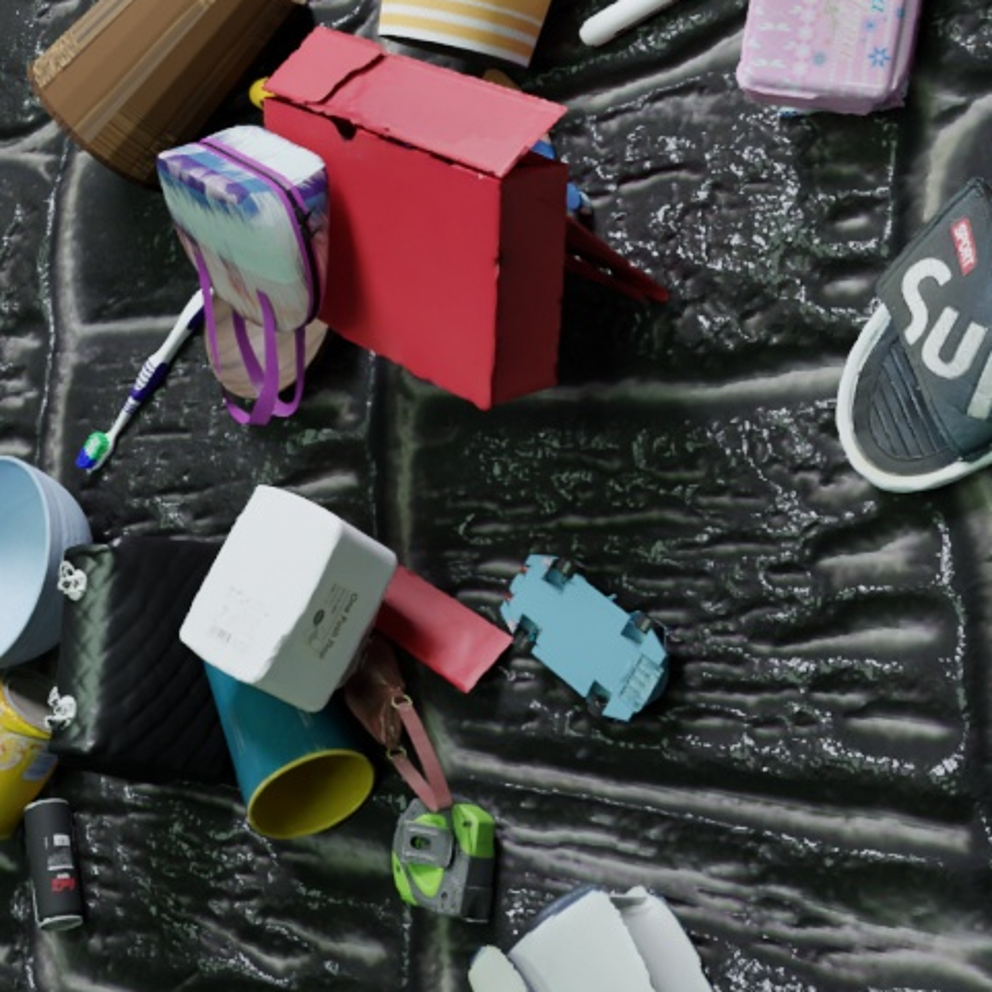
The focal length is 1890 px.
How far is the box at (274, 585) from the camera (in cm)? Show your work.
Opposite edges: (330, 511), (244, 684)
Real size parallel to the image plane ≈ 11.1 cm
Size in pixels = √((330 - 244)² + (684 - 511)²) = 193 px
Depth = focal length · real size / size in pixels = 1890 · 11.1 / 193 = 108.7 cm
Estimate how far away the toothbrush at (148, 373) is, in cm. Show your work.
Opposite edges: (203, 299), (80, 473)
Real size parallel to the image plane ≈ 15.1 cm
Size in pixels = √((203 - 80)² + (473 - 299)²) = 213 px
Depth = focal length · real size / size in pixels = 1890 · 15.1 / 213 = 134.0 cm
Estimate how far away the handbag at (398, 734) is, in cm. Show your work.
Opposite edges: (369, 637), (441, 811)
Real size parallel to the image plane ≈ 10.6 cm
Size in pixels = √((441 - 369)² + (811 - 637)²) = 188 px
Depth = focal length · real size / size in pixels = 1890 · 10.6 / 188 = 106.6 cm
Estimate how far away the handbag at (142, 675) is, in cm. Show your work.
Opposite edges: (142, 535), (142, 780)
Real size parallel to the image plane ≈ 15.6 cm
Size in pixels = 780 - 535 = 245 px
Depth = focal length · real size / size in pixels = 1890 · 15.6 / 245 = 120.3 cm
